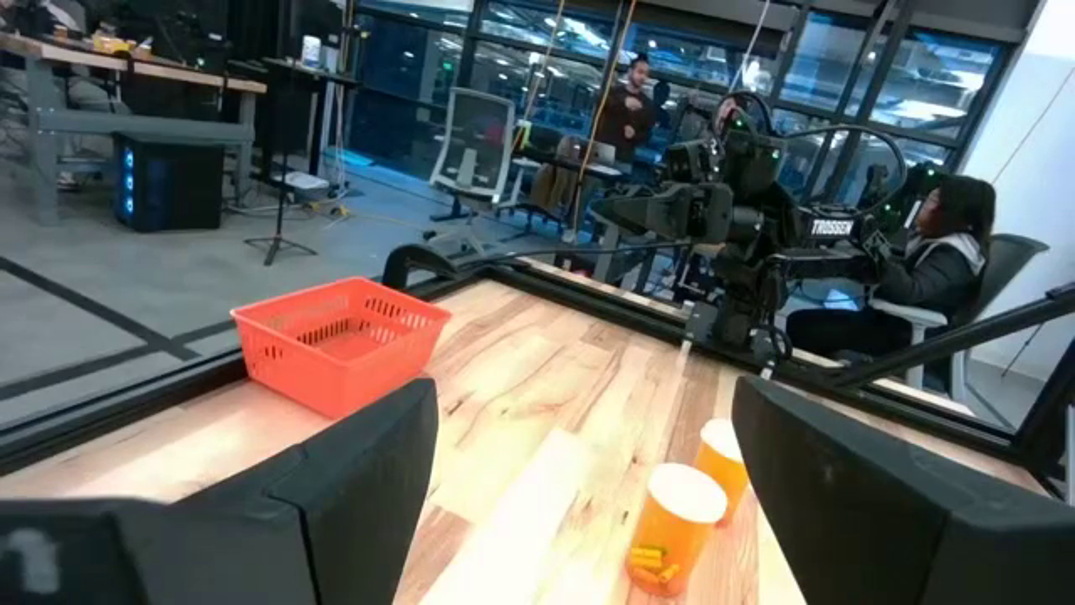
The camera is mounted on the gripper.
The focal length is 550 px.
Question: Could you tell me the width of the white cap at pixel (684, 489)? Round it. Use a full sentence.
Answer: The width of the white cap at pixel (684, 489) is 0.04 m.

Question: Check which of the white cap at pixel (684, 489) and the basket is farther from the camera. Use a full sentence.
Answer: Depth comparison of the white cap at pixel (684, 489) and the basket: the farther is the basket.

